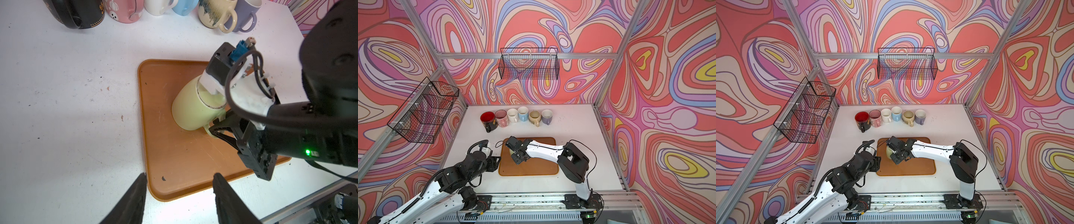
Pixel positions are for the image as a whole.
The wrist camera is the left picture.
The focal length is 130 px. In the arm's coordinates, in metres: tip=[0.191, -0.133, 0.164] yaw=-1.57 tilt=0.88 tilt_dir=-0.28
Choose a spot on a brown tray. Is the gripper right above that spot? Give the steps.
Brown tray: pixel (174, 155)
Where the gripper would land: (153, 168)
Gap right in the image ≈ 0.040 m
Gap up in the image ≈ 0.023 m
Image right, in the arm's axes = (cos(yaw), sin(yaw)) = (cos(-1.57), sin(-1.57)) = (0.001, -1.000)
Image up, in the arm's axes = (-sin(yaw), cos(yaw)) = (1.000, 0.001)
Move = gap right · image right + gap up · image up = 0.040 · (0.001, -1.000) + 0.023 · (1.000, 0.001) = (0.023, -0.040) m
Target = tip + move = (0.191, -0.133) + (0.023, -0.040) = (0.214, -0.173) m
Distance to move = √(0.023² + (-0.040)²) = 0.046 m
Lined up (within 0.02 m)? 0.046 ≥ 0.02, so no
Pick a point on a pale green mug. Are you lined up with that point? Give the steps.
Pale green mug: pixel (193, 110)
Where the gripper would land: (153, 168)
Gap right in the image ≈ 0.050 m
Gap up in the image ≈ 0.086 m
Image right, in the arm's axes = (cos(yaw), sin(yaw)) = (cos(-1.57), sin(-1.57)) = (0.001, -1.000)
Image up, in the arm's axes = (-sin(yaw), cos(yaw)) = (1.000, 0.001)
Move = gap right · image right + gap up · image up = 0.050 · (0.001, -1.000) + 0.086 · (1.000, 0.001) = (0.086, -0.050) m
Target = tip + move = (0.191, -0.133) + (0.086, -0.050) = (0.277, -0.183) m
Distance to move = √(0.086² + (-0.050)²) = 0.099 m
Lined up (within 0.02 m)? 0.099 ≥ 0.02, so no
